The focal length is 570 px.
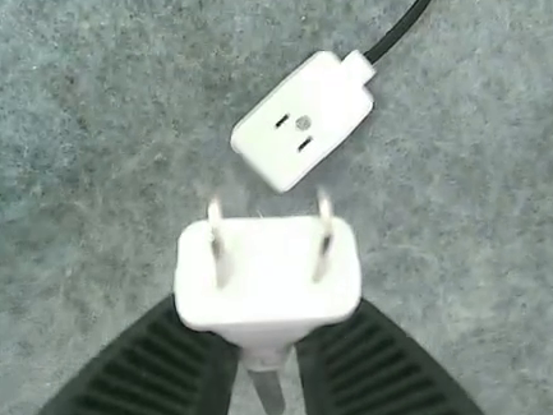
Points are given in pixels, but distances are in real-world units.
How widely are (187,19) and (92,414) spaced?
0.161m

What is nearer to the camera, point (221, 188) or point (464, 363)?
point (221, 188)

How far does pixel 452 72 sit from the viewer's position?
0.723ft

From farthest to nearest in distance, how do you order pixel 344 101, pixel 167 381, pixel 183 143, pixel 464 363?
pixel 464 363 → pixel 183 143 → pixel 344 101 → pixel 167 381

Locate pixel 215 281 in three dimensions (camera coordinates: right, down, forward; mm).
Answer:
(-11, 13, 106)

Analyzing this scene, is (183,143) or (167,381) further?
(183,143)

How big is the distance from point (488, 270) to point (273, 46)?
131 millimetres

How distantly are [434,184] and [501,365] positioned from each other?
0.306ft

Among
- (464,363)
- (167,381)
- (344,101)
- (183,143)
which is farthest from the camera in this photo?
(464,363)

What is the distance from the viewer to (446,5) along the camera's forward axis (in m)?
0.213

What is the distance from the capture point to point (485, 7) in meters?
0.213

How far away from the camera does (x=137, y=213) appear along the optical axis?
0.236 metres

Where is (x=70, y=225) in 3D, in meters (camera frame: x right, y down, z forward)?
(-0.081, 0.007, 0.237)

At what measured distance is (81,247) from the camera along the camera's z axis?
240mm

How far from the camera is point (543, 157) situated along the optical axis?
0.232 m

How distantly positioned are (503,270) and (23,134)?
0.203 metres

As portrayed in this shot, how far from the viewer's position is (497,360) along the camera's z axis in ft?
0.853

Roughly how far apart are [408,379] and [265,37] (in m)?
0.156

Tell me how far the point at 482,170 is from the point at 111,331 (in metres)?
0.169

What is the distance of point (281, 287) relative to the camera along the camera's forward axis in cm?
10.6

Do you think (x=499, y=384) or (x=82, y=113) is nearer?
(x=82, y=113)

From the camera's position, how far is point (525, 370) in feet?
0.861

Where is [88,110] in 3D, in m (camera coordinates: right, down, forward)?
(-0.071, -0.037, 0.223)
